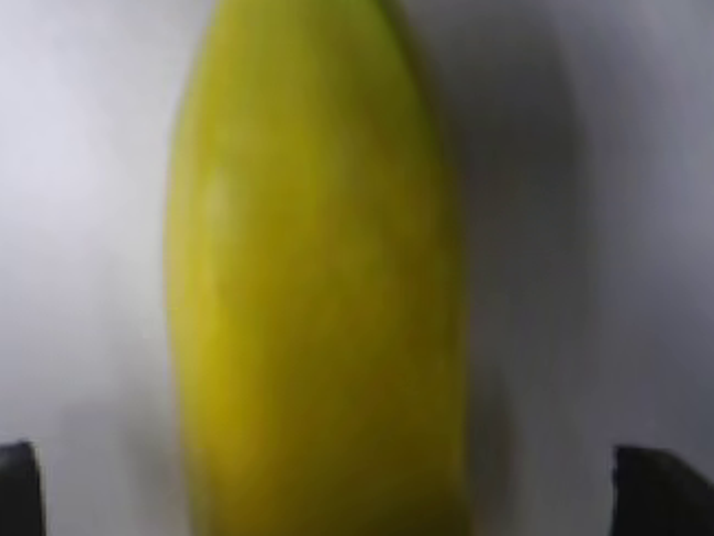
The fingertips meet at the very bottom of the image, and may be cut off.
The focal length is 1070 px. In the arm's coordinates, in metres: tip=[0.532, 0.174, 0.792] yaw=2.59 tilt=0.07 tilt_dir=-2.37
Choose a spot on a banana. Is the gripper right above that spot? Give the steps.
Banana: at (315, 317)
Spot straight below the gripper: (329, 533)
Error right in the image ≈ -0.001 m
Error up in the image ≈ 0.026 m
Image right, in the arm's axes = (cos(yaw), sin(yaw)) = (cos(2.59), sin(2.59)) = (-0.852, 0.524)
Image up, in the arm's axes = (-sin(yaw), cos(yaw)) = (-0.524, -0.852)
Move = error right · image right + error up · image up = -0.001 · (-0.852, 0.524) + 0.026 · (-0.524, -0.852) = (-0.013, -0.023) m
New position = tip + move = (0.532, 0.174) + (-0.013, -0.023) = (0.519, 0.151) m
Length of the move = √((-0.013)² + (-0.023)²) = 0.026 m
Lined up (within 0.02 m)? 0.026 ≥ 0.02, so no
